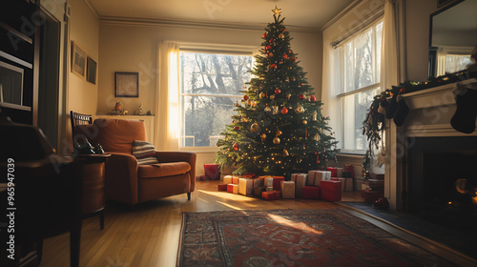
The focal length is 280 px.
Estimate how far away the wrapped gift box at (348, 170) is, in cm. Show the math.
Opposite edges: (348, 164), (348, 177)
True size ≈ 21.2 cm
Size in pixels = 177 - 164 = 13 px
Depth = focal length * true size / size in pixels = 280 * 21.2 / 13 = 456.6 cm
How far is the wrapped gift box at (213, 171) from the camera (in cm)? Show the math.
Opposite edges: (204, 172), (220, 172)
True size ≈ 29.7 cm
Size in pixels = 220 - 204 = 16 px
Depth = focal length * true size / size in pixels = 280 * 29.7 / 16 = 519.8 cm
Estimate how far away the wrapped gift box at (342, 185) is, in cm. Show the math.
Opposite edges: (331, 177), (344, 190)
True size ≈ 27.8 cm
Size in pixels = sqrt((344 - 331)^2 + (190 - 177)^2) = 18 px
Depth = focal length * true size / size in pixels = 280 * 27.8 / 18 = 432.4 cm
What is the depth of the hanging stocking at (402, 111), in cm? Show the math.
Opposite edges: (404, 99), (398, 126)
True size ≈ 28.2 cm
Size in pixels = sqrt((404 - 398)^2 + (126 - 99)^2) = 28 px
Depth = focal length * true size / size in pixels = 280 * 28.2 / 28 = 282.0 cm
